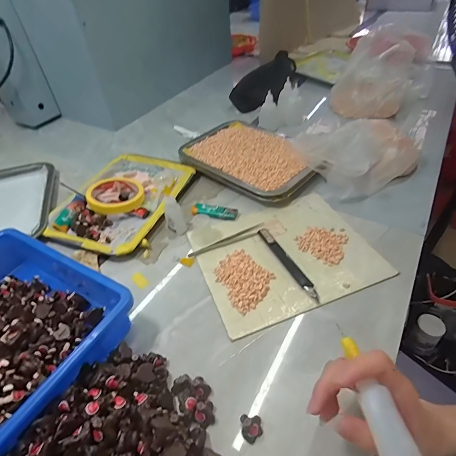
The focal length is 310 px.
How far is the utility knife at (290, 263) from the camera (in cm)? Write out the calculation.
Opposite edges: (258, 230), (319, 302)
Actual size across the line of sight ≈ 13.4 cm
Size in pixels = √((319 − 258)² + (302 − 230)²) = 94 px
Depth = focal length × actual size / size in pixels = 310 × 13.4 / 94 = 44.2 cm
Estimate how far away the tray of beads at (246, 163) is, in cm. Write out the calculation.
Opposite edges: (196, 137), (301, 187)
Actual size across the line of sight ≈ 23.1 cm
Size in pixels = √((301 − 196)² + (187 − 137)²) = 116 px
Depth = focal length × actual size / size in pixels = 310 × 23.1 / 116 = 61.7 cm
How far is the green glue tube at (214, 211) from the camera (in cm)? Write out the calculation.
Opposite edges: (191, 208), (237, 215)
Actual size across the line of sight ≈ 8.0 cm
Size in pixels = √((237 − 191)² + (215 − 208)²) = 47 px
Depth = focal length × actual size / size in pixels = 310 × 8.0 / 47 = 52.8 cm
